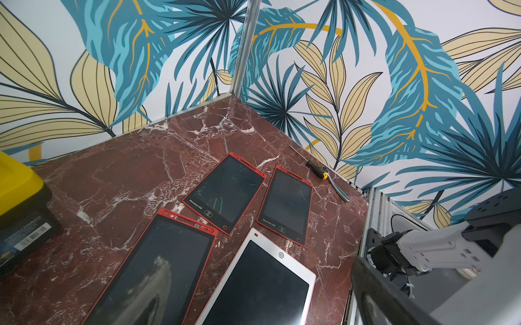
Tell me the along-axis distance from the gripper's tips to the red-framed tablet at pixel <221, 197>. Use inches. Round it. Looks like 13 inches.
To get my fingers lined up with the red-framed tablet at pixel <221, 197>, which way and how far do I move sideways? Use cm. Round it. Roughly 10 centimetres to the left.
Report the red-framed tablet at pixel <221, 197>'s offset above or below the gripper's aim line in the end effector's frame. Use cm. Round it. Shift 21 centimetres down.
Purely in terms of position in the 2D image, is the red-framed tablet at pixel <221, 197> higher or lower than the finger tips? The red-framed tablet at pixel <221, 197> is higher in the 2D image.
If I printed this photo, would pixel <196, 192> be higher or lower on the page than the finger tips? In the photo, pixel <196, 192> appears higher than the finger tips.
